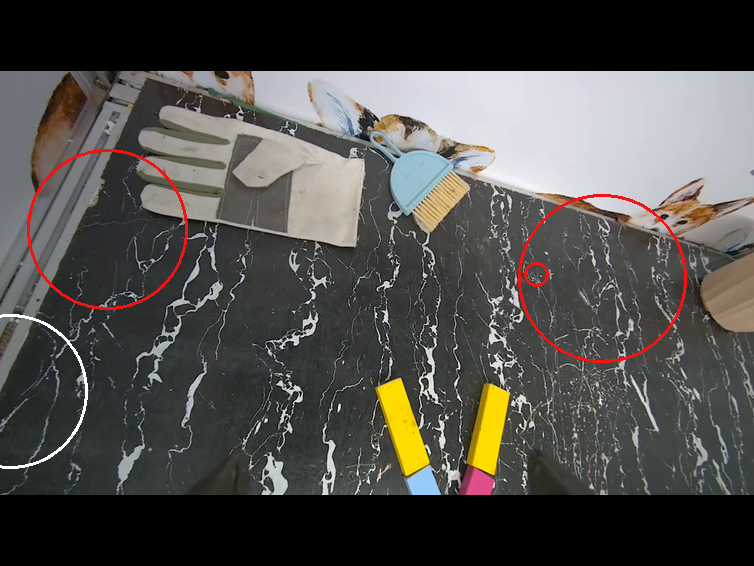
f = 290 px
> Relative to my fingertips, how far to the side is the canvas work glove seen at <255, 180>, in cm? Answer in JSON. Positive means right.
{"right_cm": -16.2}
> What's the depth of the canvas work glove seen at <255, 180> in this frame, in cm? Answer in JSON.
{"value_cm": 34.4}
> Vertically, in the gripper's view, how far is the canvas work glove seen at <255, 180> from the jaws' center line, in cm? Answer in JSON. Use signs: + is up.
{"up_cm": 5.8}
